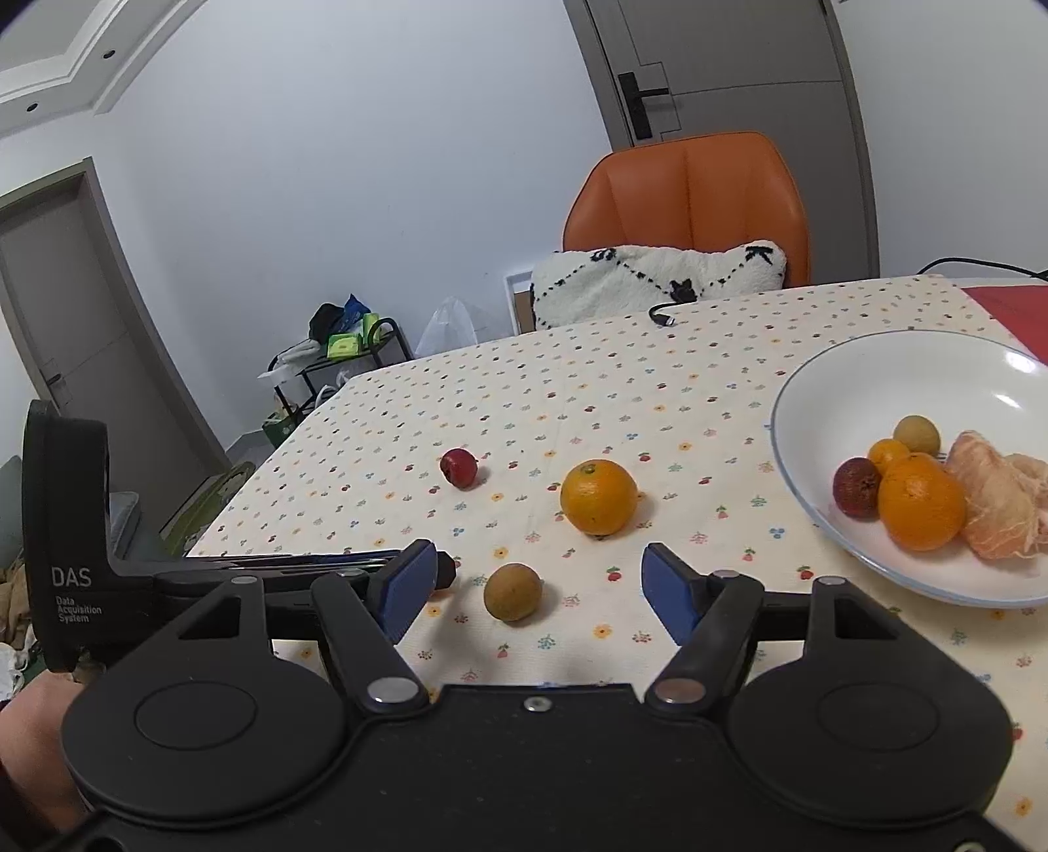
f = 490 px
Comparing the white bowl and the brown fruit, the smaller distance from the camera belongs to the brown fruit.
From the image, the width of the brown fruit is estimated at 2.7 cm.
